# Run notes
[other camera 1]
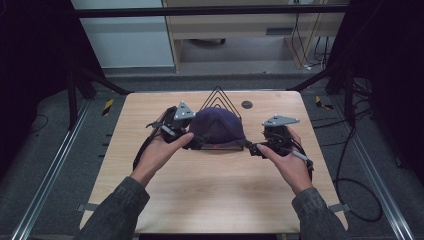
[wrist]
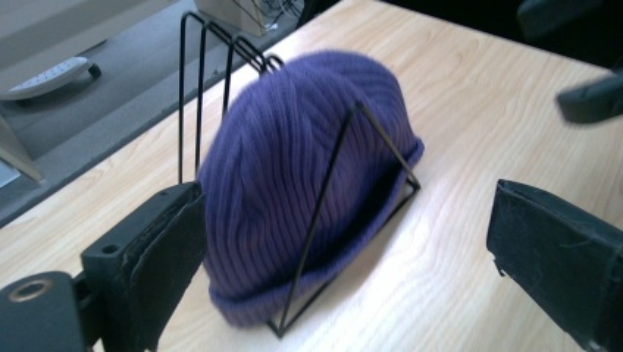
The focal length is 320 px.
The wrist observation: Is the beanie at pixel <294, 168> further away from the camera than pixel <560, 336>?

No

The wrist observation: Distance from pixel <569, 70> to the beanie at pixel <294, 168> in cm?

About 42.7 centimeters

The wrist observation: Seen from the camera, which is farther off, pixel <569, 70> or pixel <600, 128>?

Pixel <569, 70>

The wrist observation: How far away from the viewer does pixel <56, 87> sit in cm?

About 142.0 centimeters

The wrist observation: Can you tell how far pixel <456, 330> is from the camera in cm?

About 24.4 centimeters

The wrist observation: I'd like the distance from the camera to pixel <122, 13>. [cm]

About 112.4 centimeters

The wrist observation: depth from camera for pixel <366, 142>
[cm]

About 21.0 centimeters

